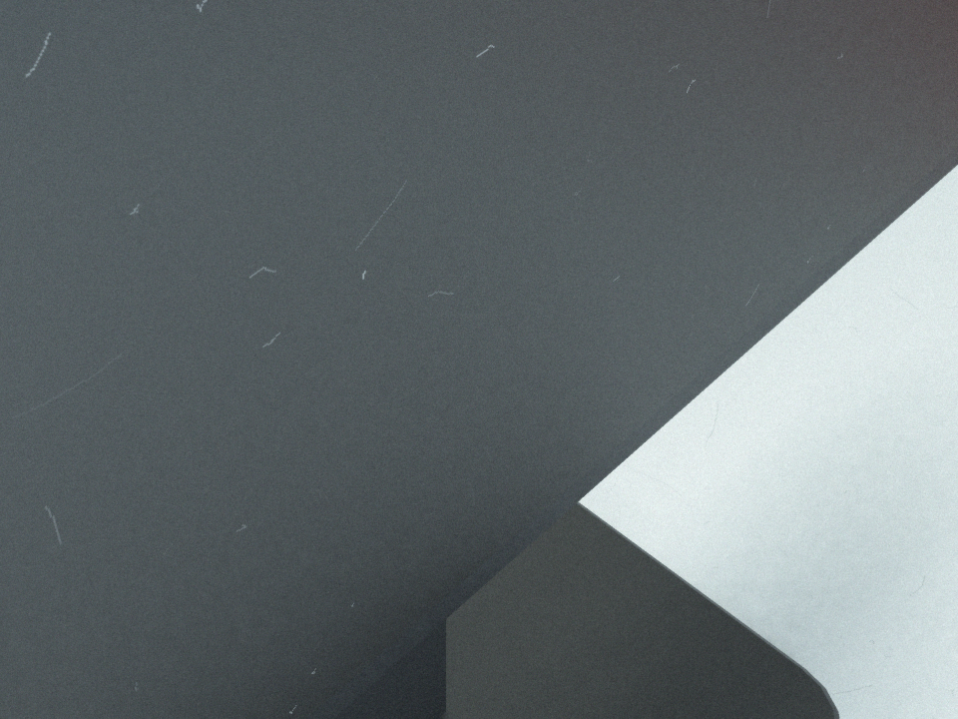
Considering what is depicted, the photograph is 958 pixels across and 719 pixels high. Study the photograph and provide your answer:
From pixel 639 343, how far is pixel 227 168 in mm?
181

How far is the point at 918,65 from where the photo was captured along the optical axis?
48.4 cm

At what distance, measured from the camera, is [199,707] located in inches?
14.57

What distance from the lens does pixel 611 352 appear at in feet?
1.416

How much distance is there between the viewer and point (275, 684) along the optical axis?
391mm

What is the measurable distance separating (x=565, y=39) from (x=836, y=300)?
310mm

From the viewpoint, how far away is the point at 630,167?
0.386 metres

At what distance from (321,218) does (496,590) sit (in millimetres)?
244

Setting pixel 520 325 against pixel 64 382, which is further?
pixel 520 325

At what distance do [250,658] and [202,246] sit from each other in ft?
0.395

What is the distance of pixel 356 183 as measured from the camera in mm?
311

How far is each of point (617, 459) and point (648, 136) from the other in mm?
116

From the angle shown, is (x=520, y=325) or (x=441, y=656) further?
(x=441, y=656)

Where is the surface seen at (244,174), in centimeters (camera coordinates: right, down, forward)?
(-3.7, -3.0, 28.5)

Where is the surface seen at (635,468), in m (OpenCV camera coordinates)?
(0.050, 0.035, 0.575)

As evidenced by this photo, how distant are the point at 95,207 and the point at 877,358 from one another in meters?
0.396

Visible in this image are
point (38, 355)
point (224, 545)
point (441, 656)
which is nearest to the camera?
point (38, 355)

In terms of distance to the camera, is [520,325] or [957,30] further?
[957,30]

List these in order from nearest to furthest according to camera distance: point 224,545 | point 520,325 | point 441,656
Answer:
point 224,545 < point 520,325 < point 441,656

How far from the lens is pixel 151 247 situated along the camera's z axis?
0.910 feet

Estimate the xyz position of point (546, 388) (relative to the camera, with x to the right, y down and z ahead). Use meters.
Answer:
(0.016, 0.007, 0.415)

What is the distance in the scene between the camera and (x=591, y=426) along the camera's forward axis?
44.7cm

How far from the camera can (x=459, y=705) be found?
0.506 meters
